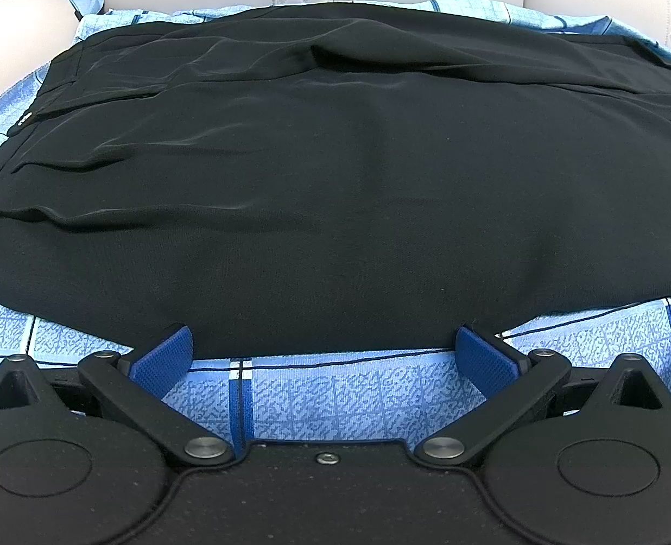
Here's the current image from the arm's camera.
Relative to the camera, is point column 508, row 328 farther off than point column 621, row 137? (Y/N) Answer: N.
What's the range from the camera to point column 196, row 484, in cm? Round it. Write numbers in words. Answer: Five centimetres.
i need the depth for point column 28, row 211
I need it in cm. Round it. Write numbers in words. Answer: Eighteen centimetres.
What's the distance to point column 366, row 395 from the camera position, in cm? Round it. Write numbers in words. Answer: Fourteen centimetres.
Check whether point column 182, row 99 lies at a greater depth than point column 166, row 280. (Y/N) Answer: Y.
